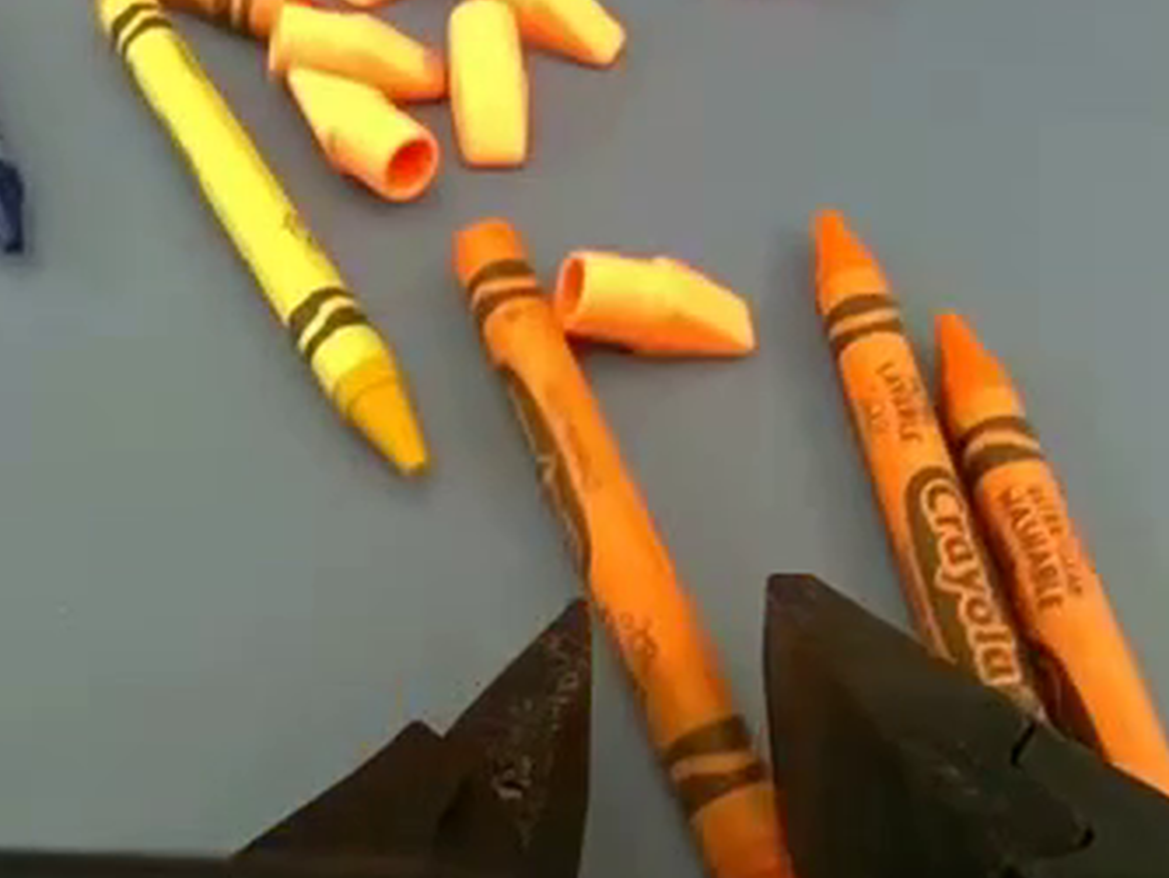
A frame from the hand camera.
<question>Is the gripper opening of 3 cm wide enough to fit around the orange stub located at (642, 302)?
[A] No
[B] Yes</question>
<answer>[B] Yes</answer>
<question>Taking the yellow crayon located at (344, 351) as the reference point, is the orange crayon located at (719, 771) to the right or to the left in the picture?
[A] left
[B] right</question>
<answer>[B] right</answer>
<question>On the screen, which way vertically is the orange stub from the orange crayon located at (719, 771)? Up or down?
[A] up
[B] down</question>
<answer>[A] up</answer>
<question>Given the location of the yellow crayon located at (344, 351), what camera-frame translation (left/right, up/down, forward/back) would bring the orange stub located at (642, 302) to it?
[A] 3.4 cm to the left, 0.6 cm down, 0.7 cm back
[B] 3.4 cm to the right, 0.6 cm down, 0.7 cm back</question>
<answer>[A] 3.4 cm to the left, 0.6 cm down, 0.7 cm back</answer>
